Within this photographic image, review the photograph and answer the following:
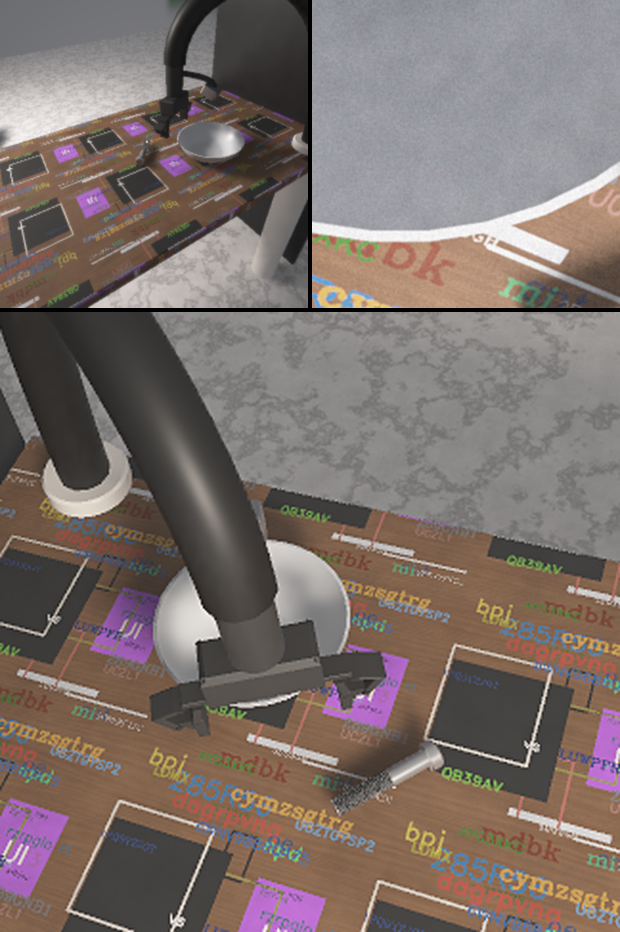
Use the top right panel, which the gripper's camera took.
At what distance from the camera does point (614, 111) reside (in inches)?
5.60

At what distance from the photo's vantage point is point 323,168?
14.6cm

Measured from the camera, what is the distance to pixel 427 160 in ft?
0.499

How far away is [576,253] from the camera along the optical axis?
0.662ft

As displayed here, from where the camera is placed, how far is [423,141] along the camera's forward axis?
0.155 m
